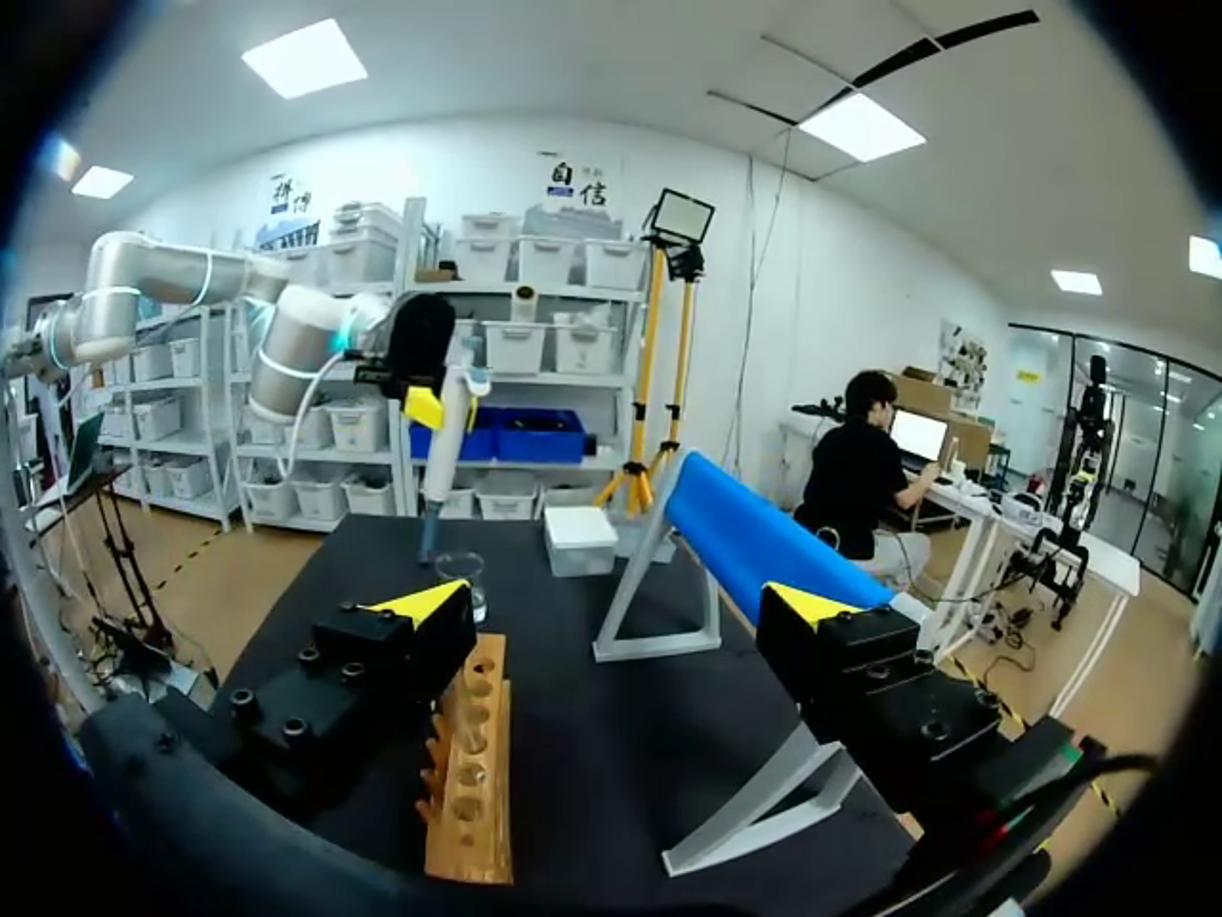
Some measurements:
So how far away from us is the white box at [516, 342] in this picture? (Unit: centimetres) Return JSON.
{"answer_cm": 170.6}
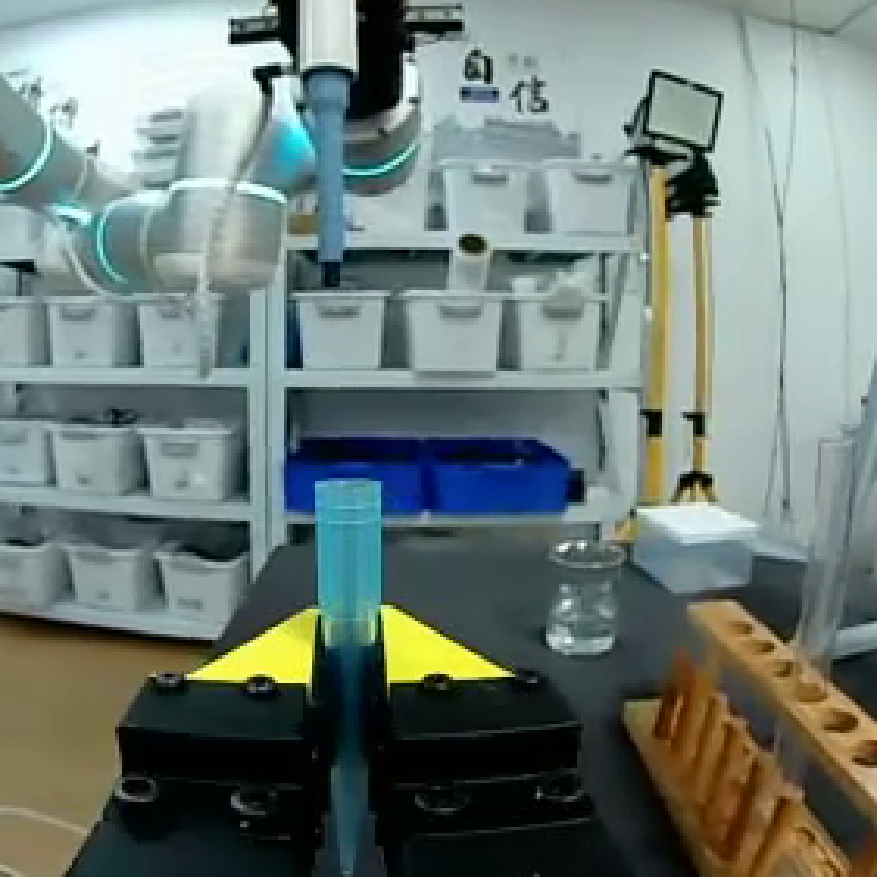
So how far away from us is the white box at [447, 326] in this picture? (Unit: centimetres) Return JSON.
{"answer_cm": 185.9}
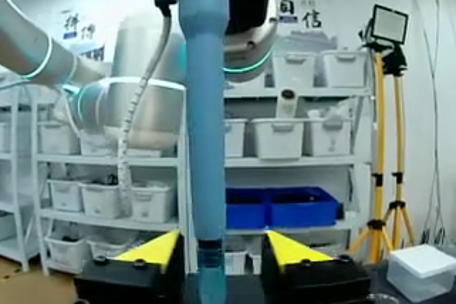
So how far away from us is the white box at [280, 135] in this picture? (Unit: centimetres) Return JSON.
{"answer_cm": 168.0}
